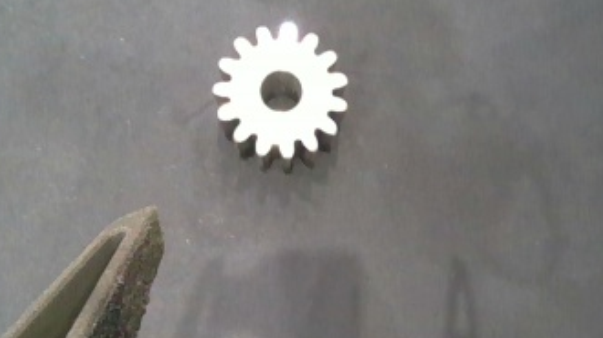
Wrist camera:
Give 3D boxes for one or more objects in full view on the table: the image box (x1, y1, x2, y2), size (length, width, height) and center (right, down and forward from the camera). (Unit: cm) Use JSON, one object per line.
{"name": "silver metal gear", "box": [212, 22, 347, 172], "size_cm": [5.0, 4.7, 3.0], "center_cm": [-0.8, -2.5, 24.3]}

